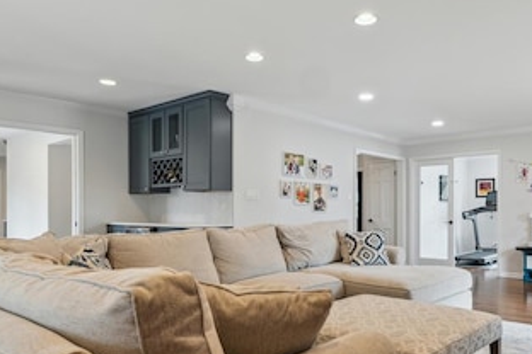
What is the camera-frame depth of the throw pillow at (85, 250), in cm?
279.1
